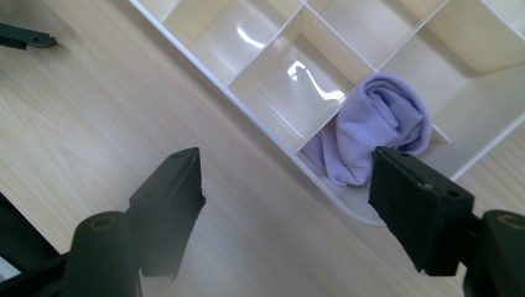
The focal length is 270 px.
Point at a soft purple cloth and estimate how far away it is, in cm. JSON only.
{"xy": [381, 119], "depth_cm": 14.9}
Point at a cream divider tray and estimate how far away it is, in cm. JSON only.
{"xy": [286, 52], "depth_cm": 20.3}
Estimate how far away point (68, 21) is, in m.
0.22
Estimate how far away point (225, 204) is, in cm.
21.8
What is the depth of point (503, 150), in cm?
19.3
